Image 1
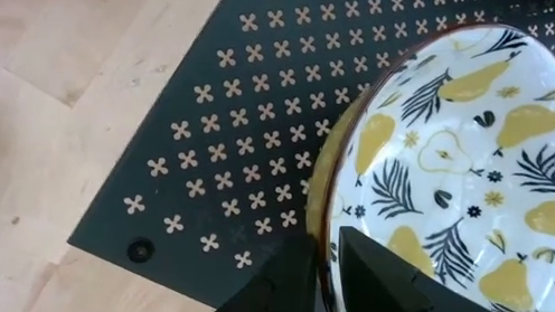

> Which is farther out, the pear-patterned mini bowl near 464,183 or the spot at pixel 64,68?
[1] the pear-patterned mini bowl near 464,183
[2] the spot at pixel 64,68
[2] the spot at pixel 64,68
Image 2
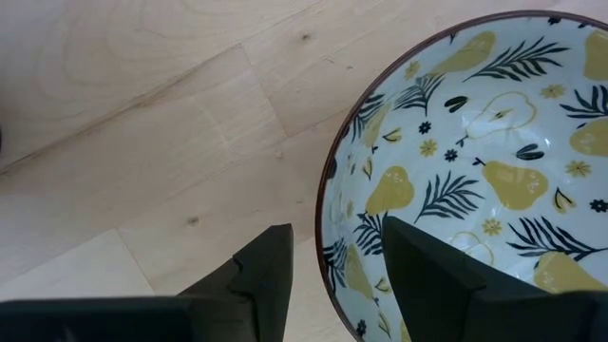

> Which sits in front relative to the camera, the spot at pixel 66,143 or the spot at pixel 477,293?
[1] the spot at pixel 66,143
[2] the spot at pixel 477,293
[2] the spot at pixel 477,293
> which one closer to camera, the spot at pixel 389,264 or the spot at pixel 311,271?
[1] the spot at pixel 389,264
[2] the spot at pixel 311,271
[1] the spot at pixel 389,264
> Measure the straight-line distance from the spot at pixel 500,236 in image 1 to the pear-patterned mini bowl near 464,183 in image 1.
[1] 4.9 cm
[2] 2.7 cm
[2] 2.7 cm
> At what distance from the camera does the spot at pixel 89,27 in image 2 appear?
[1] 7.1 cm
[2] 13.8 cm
[2] 13.8 cm
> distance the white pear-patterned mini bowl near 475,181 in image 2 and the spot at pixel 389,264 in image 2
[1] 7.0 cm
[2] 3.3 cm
[1] 7.0 cm
